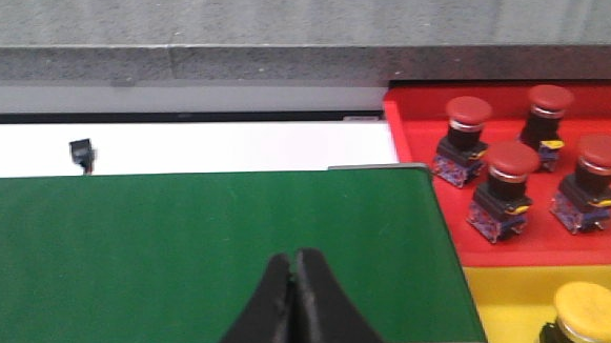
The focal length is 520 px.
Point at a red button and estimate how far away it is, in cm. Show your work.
Location: (470, 111)
Edge pixels: (446, 110), (491, 110)
Apparent size = 491 - 446 = 45 px
Physical size: about 3.7 cm
Depth = focal length * physical size / apparent size = 520 * 3.7 / 45 = 42.8 cm
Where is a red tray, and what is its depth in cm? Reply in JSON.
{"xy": [414, 105], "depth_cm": 55.9}
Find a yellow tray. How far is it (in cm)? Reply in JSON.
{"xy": [512, 297], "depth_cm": 37.2}
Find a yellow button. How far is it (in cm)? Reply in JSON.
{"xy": [590, 309], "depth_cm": 28.1}
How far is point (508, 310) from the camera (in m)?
0.372
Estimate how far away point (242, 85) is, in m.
0.563
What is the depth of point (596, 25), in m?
0.537
